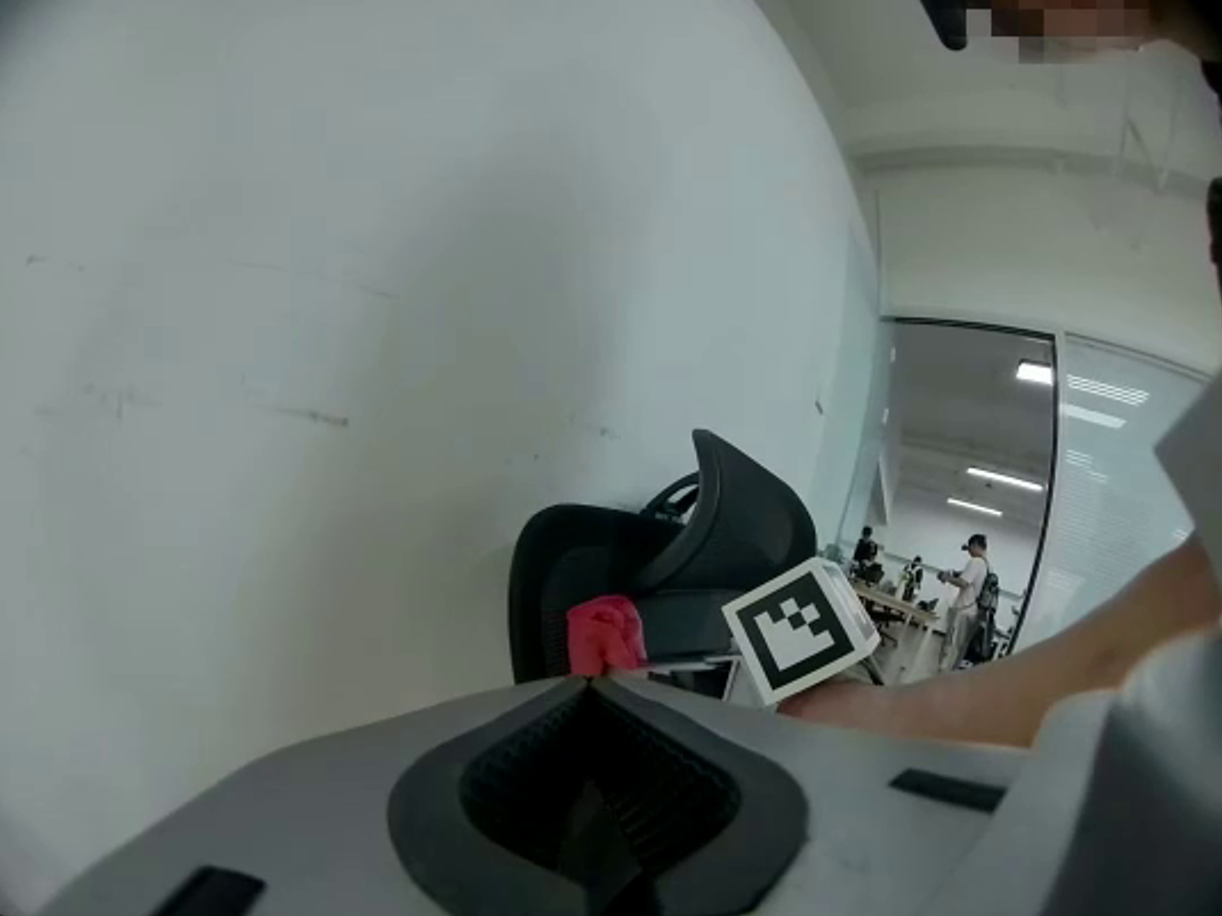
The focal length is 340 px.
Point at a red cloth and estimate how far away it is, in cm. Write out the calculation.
Position in the image: (606, 629)
Endpoints: (568, 640), (641, 630)
Size in pixels = sqrt((641 - 568)**2 + (640 - 630)**2) = 74 px
Real size ~ 6.0 cm
Distance = focal length * real size / size in pixels = 340 * 6.0 / 74 = 27.6 cm
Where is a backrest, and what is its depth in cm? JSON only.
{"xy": [748, 531], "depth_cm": 41.1}
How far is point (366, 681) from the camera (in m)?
0.270
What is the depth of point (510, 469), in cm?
32.4
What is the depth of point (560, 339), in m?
0.326
